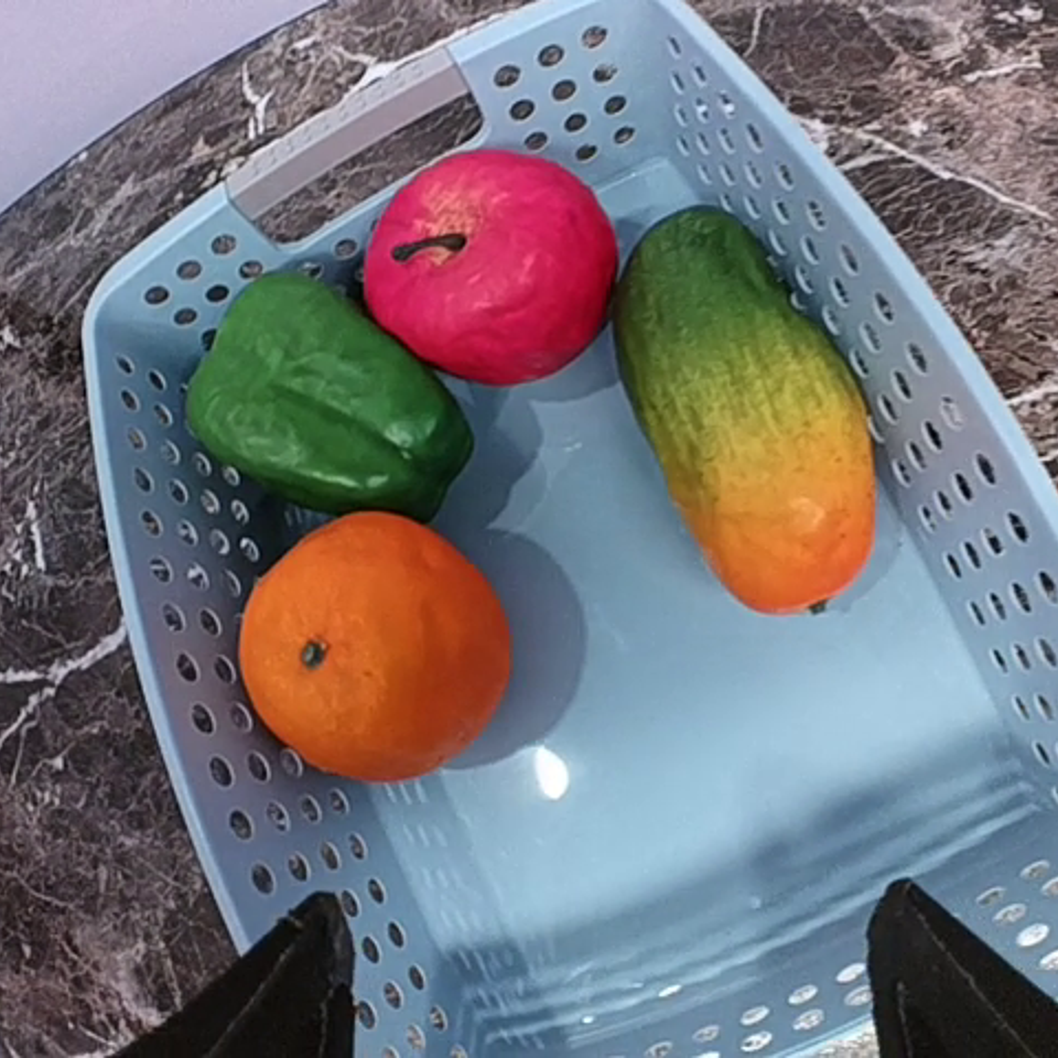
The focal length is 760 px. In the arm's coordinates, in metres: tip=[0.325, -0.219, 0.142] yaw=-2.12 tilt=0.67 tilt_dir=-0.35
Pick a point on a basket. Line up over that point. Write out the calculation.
Basket: at (646, 871)
Going straight down, the gripper lands at: (678, 810)
Error right in the picture: about -0.010 m
Error up in the picture: about -0.019 m
Picture right, in the arm's axes = (cos(yaw), sin(yaw)) = (cos(-2.12), sin(-2.12)) = (-0.522, -0.853)
Picture up, in the arm's axes = (-sin(yaw), cos(yaw)) = (0.853, -0.522)
Move = error right * picture right + error up * picture up = -0.010 * (-0.522, -0.853) + (-0.019) * (0.853, -0.522) = (-0.011, 0.018) m
Goal = tip + move = (0.325, -0.219) + (-0.011, 0.018) = (0.314, -0.201) m
Distance to move = sqrt((-0.011)^2 + 0.018^2) = 0.021 m
Lined up to begin with (within 0.02 m)? 0.021 >= 0.02, so no
